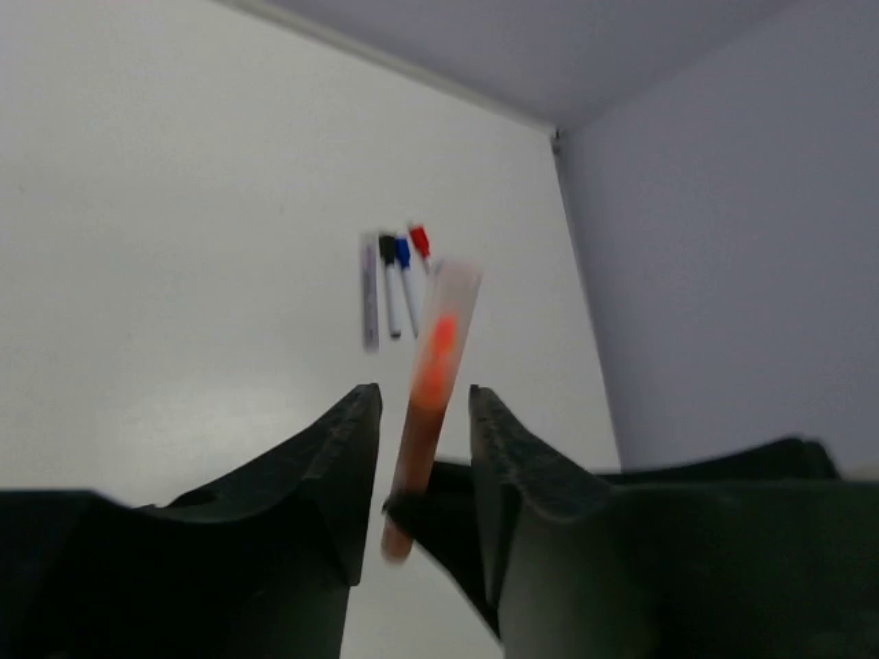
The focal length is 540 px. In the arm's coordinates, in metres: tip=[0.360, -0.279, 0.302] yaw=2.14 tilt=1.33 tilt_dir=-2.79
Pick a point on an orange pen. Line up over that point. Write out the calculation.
Orange pen: at (419, 424)
Spot straight below the gripper: (422, 395)
Offset right in the picture ≈ 0.003 m
Offset up in the picture ≈ -0.007 m
Picture right, in the arm's axes = (cos(yaw), sin(yaw)) = (cos(2.14), sin(2.14)) = (-0.539, 0.842)
Picture up, in the arm's axes = (-sin(yaw), cos(yaw)) = (-0.842, -0.539)
Move = offset right × picture right + offset up × picture up = 0.003 × (-0.539, 0.842) + (-0.007) × (-0.842, -0.539) = (0.004, 0.006) m
Goal = tip + move = (0.360, -0.279) + (0.004, 0.006) = (0.364, -0.273) m
Distance to move = √(0.004² + 0.006²) = 0.007 m
Lined up already (within 0.02 m)? 0.007 < 0.02, so yes
